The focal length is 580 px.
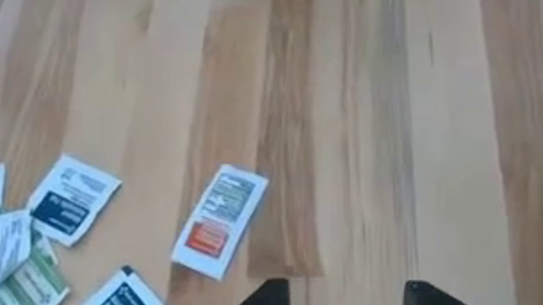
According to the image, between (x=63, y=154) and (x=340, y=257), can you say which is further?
(x=63, y=154)

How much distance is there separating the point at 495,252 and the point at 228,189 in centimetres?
14.5

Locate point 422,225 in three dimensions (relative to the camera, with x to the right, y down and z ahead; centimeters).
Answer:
(7.6, 3.7, 28.6)

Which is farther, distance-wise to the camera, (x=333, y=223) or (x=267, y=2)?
(x=267, y=2)

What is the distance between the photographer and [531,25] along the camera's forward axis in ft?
1.078

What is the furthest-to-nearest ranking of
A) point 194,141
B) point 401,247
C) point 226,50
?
point 226,50 > point 194,141 > point 401,247

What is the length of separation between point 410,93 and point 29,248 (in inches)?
9.35

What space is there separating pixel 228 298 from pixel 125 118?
145mm

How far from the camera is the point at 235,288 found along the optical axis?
0.295m

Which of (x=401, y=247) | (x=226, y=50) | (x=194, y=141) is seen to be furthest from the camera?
(x=226, y=50)

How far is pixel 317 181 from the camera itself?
31.4cm

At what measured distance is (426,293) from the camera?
0.097m

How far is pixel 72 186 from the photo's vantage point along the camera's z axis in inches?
14.05

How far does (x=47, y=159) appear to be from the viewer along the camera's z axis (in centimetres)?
37.5

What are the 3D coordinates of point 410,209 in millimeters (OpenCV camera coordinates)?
(71, 29, 291)

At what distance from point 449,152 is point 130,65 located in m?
0.219

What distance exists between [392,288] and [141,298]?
132mm

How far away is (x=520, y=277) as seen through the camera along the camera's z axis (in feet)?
0.851

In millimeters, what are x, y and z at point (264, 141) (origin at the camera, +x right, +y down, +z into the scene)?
(-4, -6, 337)

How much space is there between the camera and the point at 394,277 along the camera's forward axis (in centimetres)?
27.6

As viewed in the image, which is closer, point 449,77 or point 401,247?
point 401,247

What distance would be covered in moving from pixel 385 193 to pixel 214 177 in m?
0.098

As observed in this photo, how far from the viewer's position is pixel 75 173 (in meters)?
0.361
